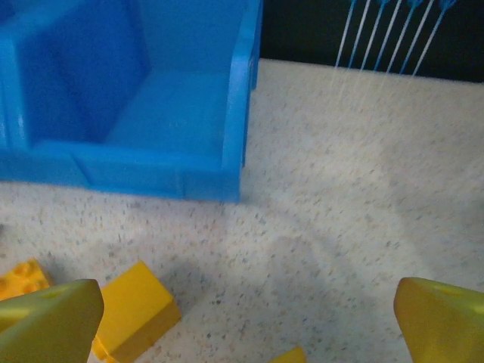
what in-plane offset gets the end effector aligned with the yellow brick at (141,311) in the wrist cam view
Left 53mm, down 52mm
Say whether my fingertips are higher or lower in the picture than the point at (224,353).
Higher
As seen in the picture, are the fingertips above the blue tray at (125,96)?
No
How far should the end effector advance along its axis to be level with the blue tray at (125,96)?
255mm
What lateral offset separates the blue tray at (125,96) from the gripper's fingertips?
Left 129mm
